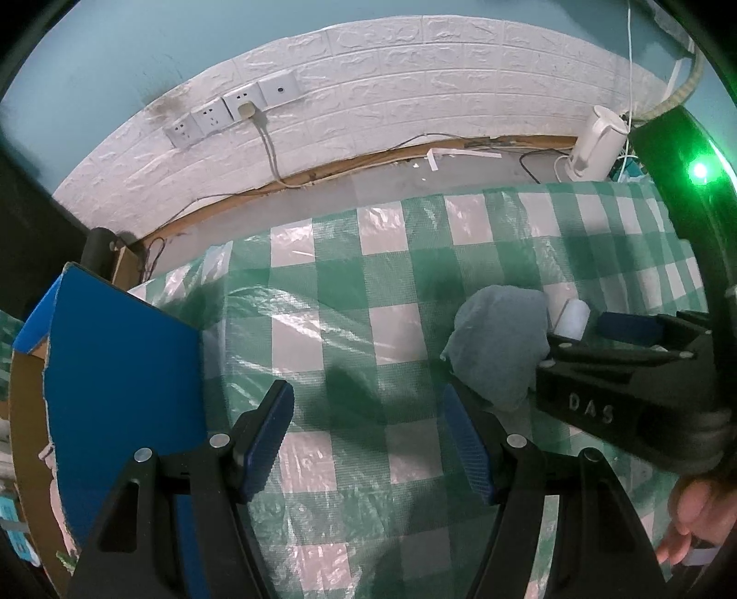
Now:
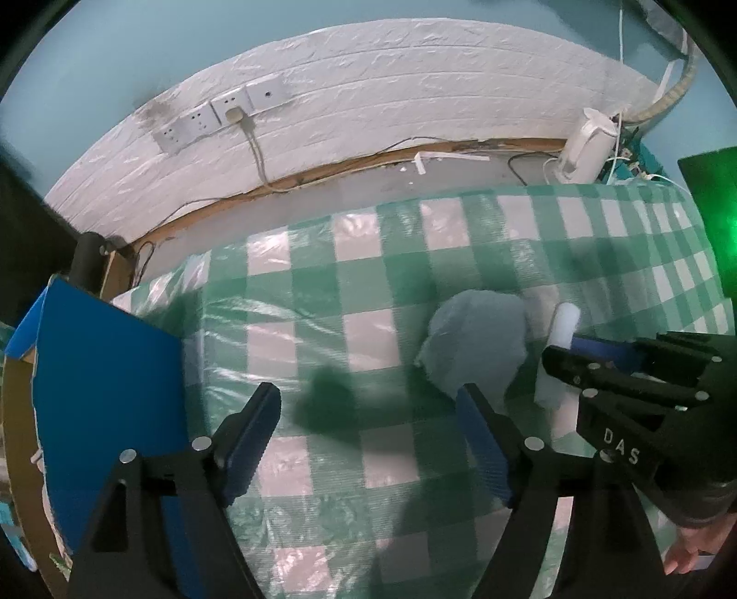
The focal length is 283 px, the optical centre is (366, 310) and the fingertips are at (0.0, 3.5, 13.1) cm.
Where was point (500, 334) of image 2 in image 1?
[523, 328]
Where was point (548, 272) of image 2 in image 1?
[568, 268]
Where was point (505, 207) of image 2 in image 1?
[526, 204]
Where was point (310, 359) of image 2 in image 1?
[336, 352]
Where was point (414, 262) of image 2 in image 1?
[440, 257]
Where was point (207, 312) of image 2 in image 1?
[229, 301]
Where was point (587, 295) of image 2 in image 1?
[606, 291]
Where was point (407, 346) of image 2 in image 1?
[433, 340]
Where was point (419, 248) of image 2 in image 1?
[445, 243]
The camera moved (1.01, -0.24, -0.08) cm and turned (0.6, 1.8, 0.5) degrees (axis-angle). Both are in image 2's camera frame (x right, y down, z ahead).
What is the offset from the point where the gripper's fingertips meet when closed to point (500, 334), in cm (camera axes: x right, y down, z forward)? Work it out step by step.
Same point in image 1: (523, 328)
Lens distortion: too large to triangulate
Depth by eye ≈ 13.4 cm
Right of the camera ≈ 6.9 cm
Down from the camera ≈ 1.2 cm
From the fingertips = (right, down, depth) − fingertips = (6.9, 1.2, 13.4) − (0.0, 3.5, 13.1) = (6.9, -2.3, 0.3) cm
Between the fingers? no
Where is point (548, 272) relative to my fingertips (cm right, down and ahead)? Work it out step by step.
Same point in image 1: (568, 268)
Lens distortion: too large to triangulate
Depth by eye ≈ 16.7 cm
Right of the camera ≈ 12.7 cm
Down from the camera ≈ -2.7 cm
From the fingertips = (right, down, depth) − fingertips = (12.7, -2.7, 16.7) − (0.0, 3.5, 13.1) = (12.7, -6.2, 3.6) cm
Between the fingers? no
